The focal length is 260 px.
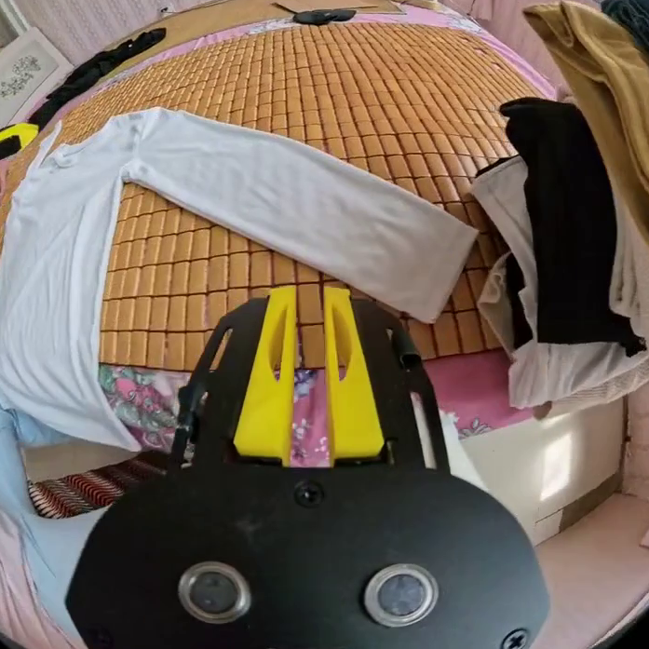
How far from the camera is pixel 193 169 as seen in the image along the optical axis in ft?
0.97

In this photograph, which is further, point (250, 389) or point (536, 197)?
point (536, 197)

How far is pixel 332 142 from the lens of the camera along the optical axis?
0.28 metres

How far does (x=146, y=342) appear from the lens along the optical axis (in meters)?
0.26

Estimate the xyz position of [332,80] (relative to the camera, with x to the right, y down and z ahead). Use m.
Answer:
(0.020, -0.407, 0.318)

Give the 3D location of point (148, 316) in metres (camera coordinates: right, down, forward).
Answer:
(-0.206, -0.005, 0.265)

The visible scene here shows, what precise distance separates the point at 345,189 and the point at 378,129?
120 millimetres

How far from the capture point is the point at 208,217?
0.920 ft

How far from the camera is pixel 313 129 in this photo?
0.29m

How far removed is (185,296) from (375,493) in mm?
282

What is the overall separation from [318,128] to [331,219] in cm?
15.5

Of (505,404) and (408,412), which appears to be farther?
(505,404)

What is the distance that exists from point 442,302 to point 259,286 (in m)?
0.18

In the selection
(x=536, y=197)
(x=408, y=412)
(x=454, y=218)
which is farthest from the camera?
(x=454, y=218)

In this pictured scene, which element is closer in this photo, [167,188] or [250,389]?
[250,389]

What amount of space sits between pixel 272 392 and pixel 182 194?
1.113 feet

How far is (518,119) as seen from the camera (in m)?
0.16

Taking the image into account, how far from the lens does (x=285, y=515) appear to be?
45mm

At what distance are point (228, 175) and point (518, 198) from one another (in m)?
0.33

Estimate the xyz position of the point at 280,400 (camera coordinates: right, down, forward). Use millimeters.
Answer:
(-12, 22, 72)

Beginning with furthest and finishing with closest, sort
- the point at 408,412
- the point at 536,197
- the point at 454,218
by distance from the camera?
the point at 454,218 > the point at 536,197 > the point at 408,412

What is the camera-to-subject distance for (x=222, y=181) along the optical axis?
286mm

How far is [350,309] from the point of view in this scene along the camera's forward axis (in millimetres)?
101
